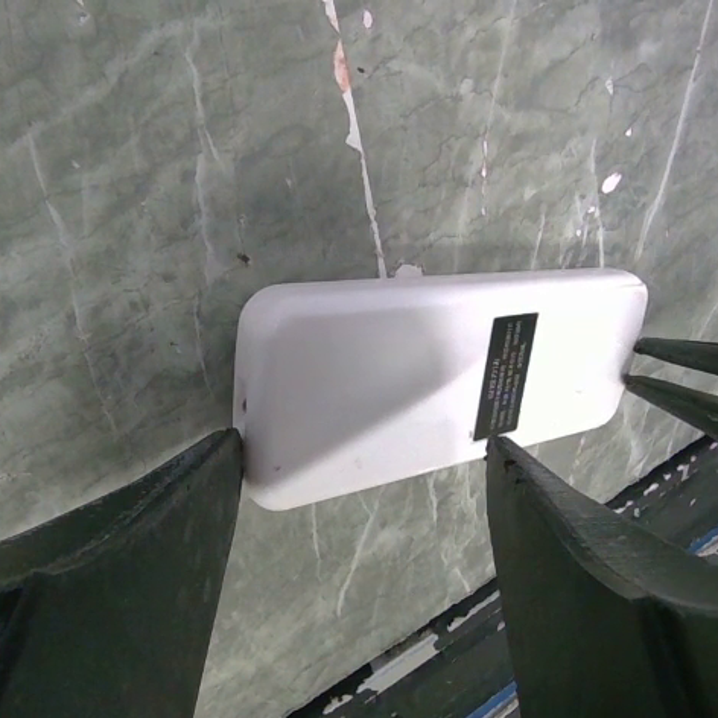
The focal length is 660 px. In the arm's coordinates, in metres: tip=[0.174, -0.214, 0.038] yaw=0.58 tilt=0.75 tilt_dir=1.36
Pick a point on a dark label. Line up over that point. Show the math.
Dark label: at (513, 327)
Going straight down, the gripper lands at: (339, 428)
Gap right in the picture ≈ 0.053 m
Gap up in the picture ≈ 0.017 m
Picture right, in the arm's axes = (cos(yaw), sin(yaw)) = (cos(0.58), sin(0.58)) = (0.836, 0.548)
Picture up, in the arm's axes = (-sin(yaw), cos(yaw)) = (-0.548, 0.836)
Move = gap right × picture right + gap up × picture up = 0.053 × (0.836, 0.548) + 0.017 × (-0.548, 0.836) = (0.035, 0.043) m
Target = tip + move = (0.174, -0.214) + (0.035, 0.043) = (0.209, -0.171) m
Length of the move = √(0.035² + 0.043²) = 0.055 m
Lined up before the move (within 0.02 m)? 0.055 ≥ 0.02, so no
